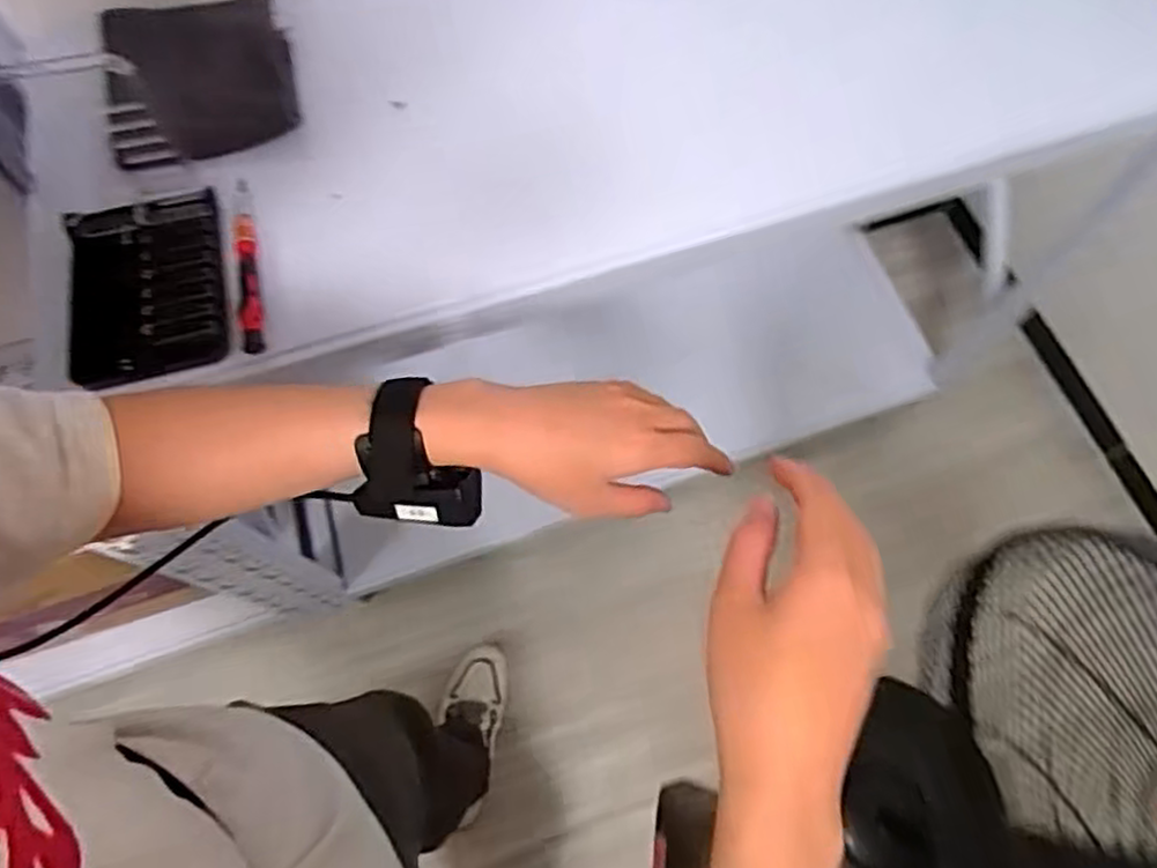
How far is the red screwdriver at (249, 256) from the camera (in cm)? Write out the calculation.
Opposite edges: (243, 179), (253, 355)
Real size across the view ≈ 14.1 cm
Apparent size = √((253 - 243)² + (355 - 179)²) = 176 px
Focal length ≈ 780 px
Depth = focal length · real size / apparent size = 780 · 14.1 / 176 = 62.5 cm
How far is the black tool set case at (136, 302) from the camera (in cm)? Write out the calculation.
Opposite edges: (150, 199), (149, 381)
Real size across the view ≈ 14.0 cm
Apparent size = √((150 - 149)² + (381 - 199)²) = 182 px
Depth = focal length · real size / apparent size = 780 · 14.0 / 182 = 60.0 cm
